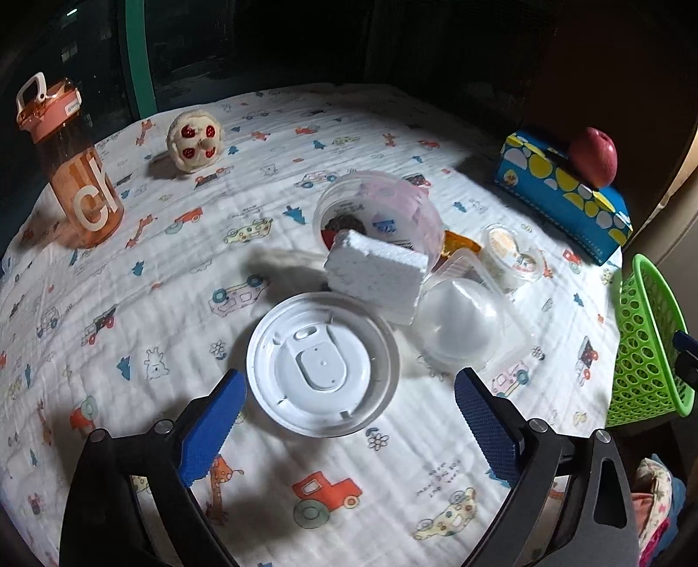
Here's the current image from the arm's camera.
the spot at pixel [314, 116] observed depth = 41 centimeters
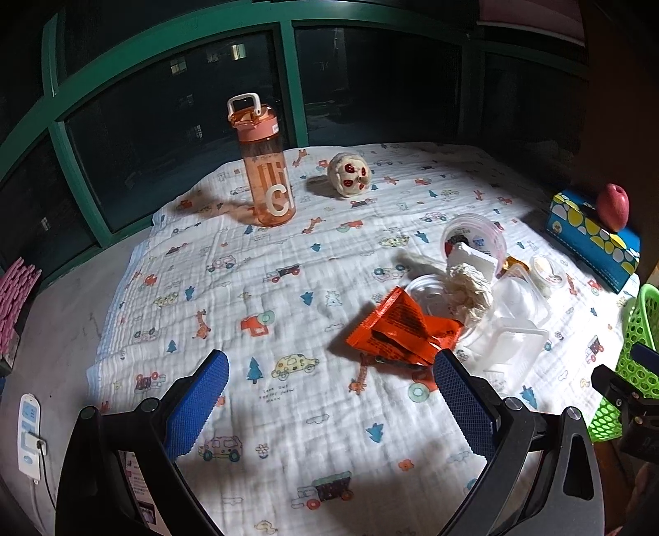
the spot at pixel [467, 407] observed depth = 7 centimeters
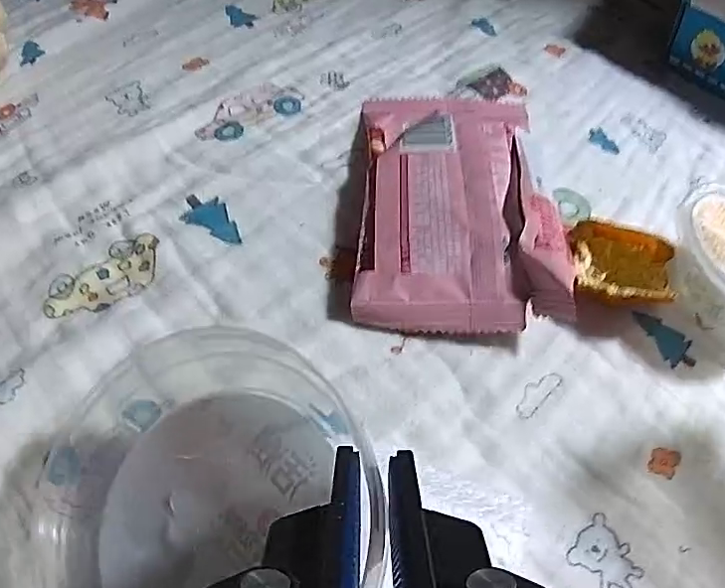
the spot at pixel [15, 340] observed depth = 20 centimeters
